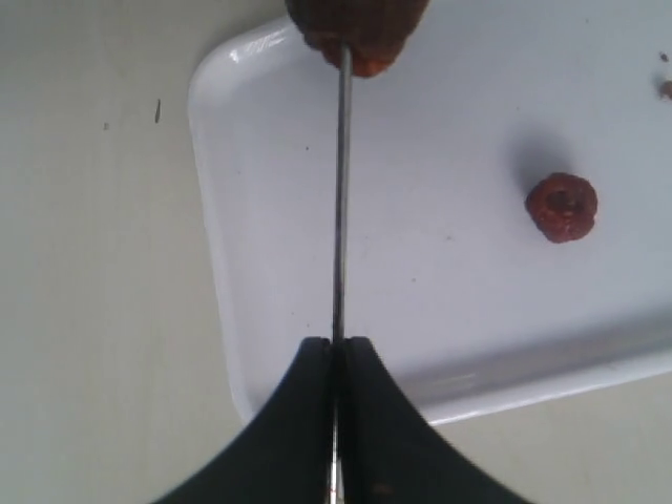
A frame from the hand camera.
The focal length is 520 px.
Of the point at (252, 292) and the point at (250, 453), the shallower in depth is the point at (250, 453).
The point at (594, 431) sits seventeen centimetres from the camera.
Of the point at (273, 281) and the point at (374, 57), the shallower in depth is the point at (374, 57).
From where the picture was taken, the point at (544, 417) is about eighteen centimetres away.
